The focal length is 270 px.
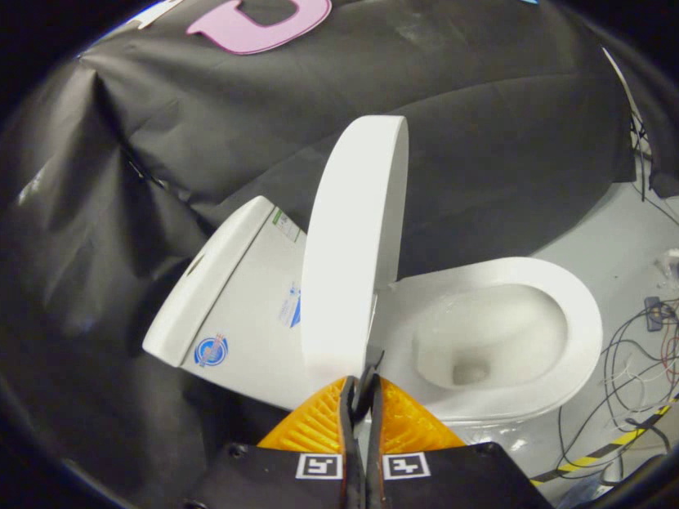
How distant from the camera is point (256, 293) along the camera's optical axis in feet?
1.295

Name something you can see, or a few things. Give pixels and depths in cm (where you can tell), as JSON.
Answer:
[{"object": "white toilet", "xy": [556, 390], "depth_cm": 20.9}, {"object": "pale grey floor", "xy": [614, 243]}, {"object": "white tank", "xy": [238, 301], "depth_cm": 36.6}, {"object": "seat ring", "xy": [581, 301]}, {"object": "yellow-and-black striped strip", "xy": [605, 449]}, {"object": "open bowl", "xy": [482, 334], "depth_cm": 44.8}]

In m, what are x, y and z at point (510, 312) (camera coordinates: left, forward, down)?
(-0.305, 0.399, 0.114)

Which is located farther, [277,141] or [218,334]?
[277,141]

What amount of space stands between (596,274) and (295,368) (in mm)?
921

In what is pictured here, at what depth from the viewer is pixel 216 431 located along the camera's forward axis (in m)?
0.380

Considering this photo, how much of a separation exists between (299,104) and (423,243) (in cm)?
55.1

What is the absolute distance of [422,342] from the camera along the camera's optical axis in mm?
425

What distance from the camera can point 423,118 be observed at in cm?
54.3

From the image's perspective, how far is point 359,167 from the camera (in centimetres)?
12.2

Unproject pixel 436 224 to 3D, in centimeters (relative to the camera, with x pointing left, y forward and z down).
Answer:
(-27.0, 71.5, -10.2)

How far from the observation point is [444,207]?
683mm

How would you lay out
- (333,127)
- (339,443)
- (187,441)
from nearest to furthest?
(339,443)
(187,441)
(333,127)

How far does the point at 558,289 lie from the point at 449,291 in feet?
0.638

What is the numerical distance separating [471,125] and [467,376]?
0.683m

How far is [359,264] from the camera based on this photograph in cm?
11.4

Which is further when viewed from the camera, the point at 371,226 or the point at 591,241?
the point at 591,241

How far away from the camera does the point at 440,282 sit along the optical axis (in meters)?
0.465
